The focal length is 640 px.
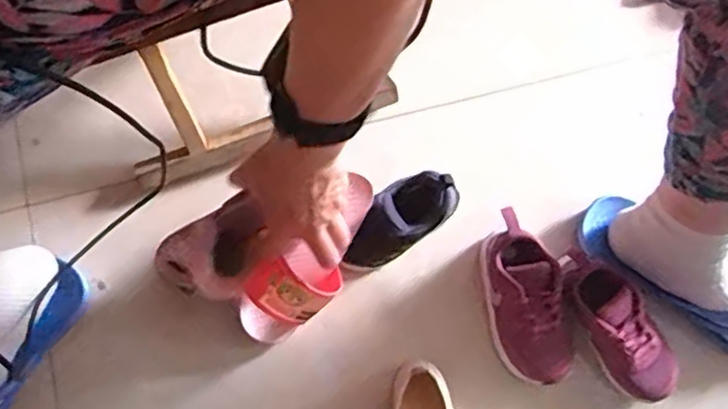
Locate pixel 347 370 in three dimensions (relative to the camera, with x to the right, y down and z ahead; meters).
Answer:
(-0.019, 0.181, 0.710)

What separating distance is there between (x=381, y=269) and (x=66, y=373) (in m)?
0.366

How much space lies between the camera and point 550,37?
74.8 cm

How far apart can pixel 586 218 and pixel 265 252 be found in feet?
1.157

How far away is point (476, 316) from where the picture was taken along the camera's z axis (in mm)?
717

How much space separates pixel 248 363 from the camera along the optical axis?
720mm

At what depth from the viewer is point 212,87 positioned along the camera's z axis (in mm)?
735

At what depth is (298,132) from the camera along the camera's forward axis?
0.449 m

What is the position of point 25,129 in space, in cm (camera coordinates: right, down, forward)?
(-40.1, -8.8, 74.7)

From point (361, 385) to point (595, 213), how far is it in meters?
0.315

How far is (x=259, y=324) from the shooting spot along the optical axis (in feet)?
2.182

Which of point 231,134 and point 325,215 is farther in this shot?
point 231,134

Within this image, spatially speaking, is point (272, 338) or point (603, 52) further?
point (603, 52)

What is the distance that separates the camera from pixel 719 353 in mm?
715

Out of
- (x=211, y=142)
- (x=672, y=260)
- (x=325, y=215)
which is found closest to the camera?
(x=325, y=215)

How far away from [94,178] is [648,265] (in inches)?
24.27

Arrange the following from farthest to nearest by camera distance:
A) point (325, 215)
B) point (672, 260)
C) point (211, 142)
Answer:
point (211, 142)
point (672, 260)
point (325, 215)

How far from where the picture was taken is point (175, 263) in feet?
2.057

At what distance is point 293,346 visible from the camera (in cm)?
72.2

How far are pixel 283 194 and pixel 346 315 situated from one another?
0.225m

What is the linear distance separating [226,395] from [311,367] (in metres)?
0.098

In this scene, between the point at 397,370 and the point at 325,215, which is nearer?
the point at 325,215

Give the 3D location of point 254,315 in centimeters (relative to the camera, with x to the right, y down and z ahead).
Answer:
(-11.1, 11.3, 65.2)
